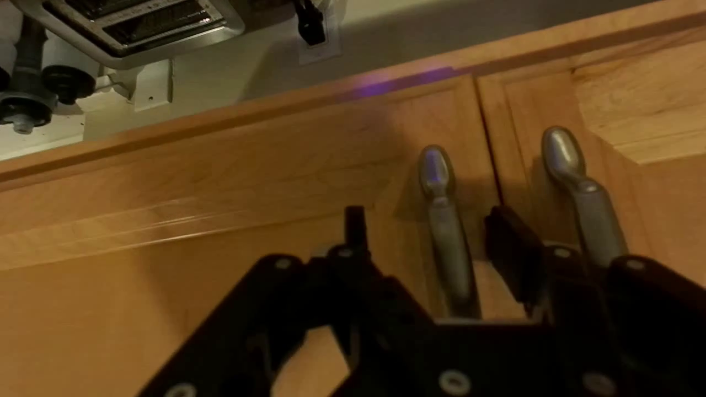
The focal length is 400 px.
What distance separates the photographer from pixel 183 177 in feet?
0.752

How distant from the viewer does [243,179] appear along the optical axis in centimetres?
22.0

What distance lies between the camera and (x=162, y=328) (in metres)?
0.224

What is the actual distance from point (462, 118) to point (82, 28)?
0.596 metres

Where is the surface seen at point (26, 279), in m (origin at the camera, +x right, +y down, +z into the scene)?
(-0.213, 0.052, 0.262)

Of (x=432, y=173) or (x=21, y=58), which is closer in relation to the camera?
(x=432, y=173)

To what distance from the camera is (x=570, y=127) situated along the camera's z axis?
17.8cm

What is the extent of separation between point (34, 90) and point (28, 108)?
32 millimetres

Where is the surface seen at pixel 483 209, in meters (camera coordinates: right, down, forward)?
(0.056, 0.005, 0.176)

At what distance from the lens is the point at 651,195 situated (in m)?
0.169

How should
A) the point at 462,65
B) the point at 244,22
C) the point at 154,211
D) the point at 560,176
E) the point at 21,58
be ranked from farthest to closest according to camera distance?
1. the point at 21,58
2. the point at 244,22
3. the point at 154,211
4. the point at 462,65
5. the point at 560,176

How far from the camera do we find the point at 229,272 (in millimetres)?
221

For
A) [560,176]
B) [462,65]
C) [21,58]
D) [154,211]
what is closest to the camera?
[560,176]

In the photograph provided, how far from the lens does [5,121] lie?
697 millimetres

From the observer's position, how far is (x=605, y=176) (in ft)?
0.559

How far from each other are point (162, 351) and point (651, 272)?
0.225 metres

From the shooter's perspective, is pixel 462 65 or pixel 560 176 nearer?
pixel 560 176

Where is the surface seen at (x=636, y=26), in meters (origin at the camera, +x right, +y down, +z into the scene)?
(0.127, -0.078, 0.183)

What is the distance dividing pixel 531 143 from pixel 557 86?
0.098ft

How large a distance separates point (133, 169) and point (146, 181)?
0.048 ft

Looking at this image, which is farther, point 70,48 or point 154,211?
point 70,48

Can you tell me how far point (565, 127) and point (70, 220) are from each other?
272 millimetres

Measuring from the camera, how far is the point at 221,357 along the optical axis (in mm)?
83
